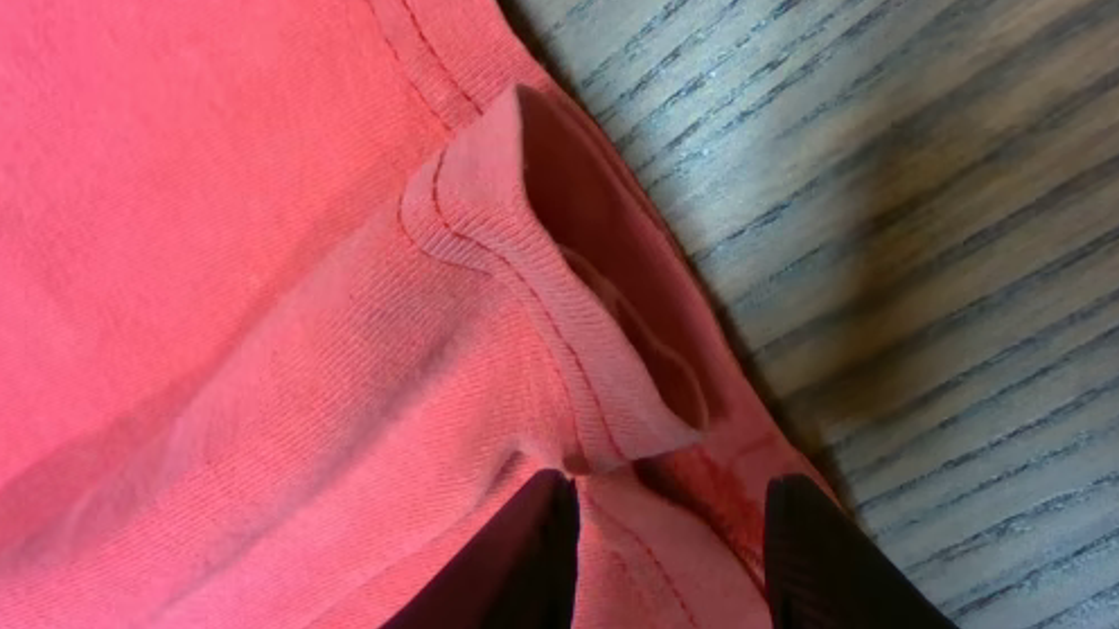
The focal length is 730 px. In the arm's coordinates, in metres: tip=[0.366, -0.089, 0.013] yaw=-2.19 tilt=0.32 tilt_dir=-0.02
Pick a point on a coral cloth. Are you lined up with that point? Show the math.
Coral cloth: pixel (330, 305)
Going straight down, the gripper lands at: (688, 453)
Error right in the picture ≈ -0.050 m
Error up in the picture ≈ 0.025 m
Picture right, in the arm's axes = (cos(yaw), sin(yaw)) = (cos(-2.19), sin(-2.19)) = (-0.580, -0.814)
Picture up, in the arm's axes = (-sin(yaw), cos(yaw)) = (0.814, -0.580)
Move = error right · picture right + error up · picture up = -0.050 · (-0.580, -0.814) + 0.025 · (0.814, -0.580) = (0.049, 0.026) m
Goal = tip + move = (0.366, -0.089) + (0.049, 0.026) = (0.415, -0.063) m
Length of the move = √(0.049² + 0.026²) = 0.055 m
Lined up (within 0.02 m)? 0.055 ≥ 0.02, so no
